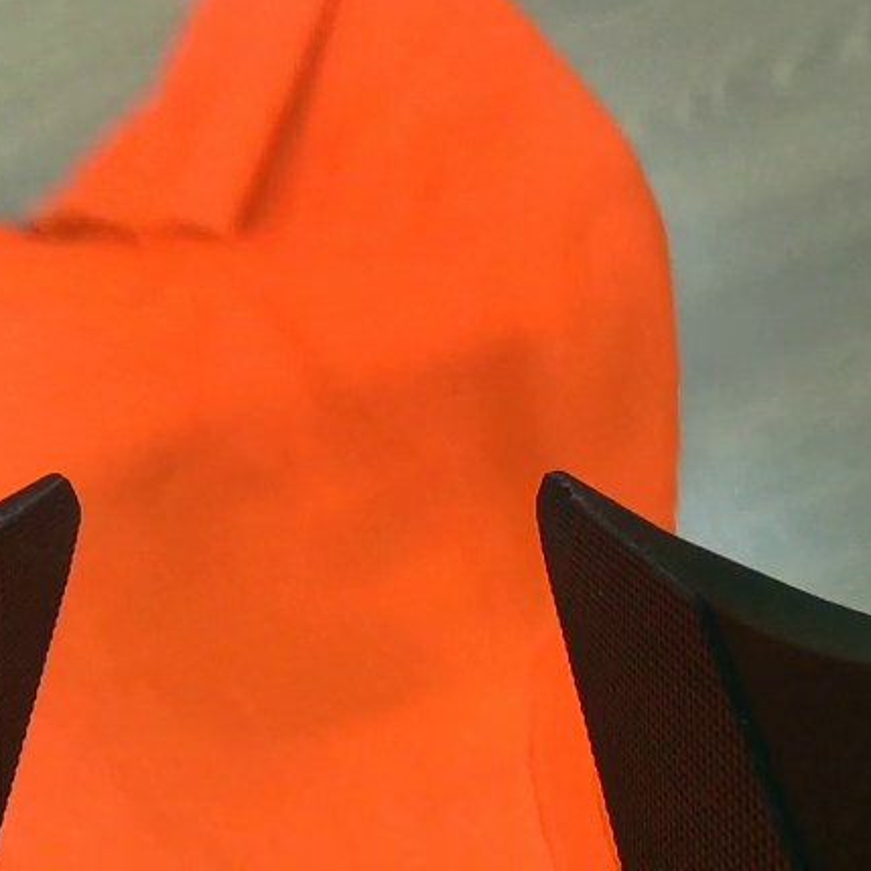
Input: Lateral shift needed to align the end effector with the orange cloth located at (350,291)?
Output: right: 0.012 metres
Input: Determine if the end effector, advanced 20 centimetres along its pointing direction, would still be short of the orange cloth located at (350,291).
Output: no
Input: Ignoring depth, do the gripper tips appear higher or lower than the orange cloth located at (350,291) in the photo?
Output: lower
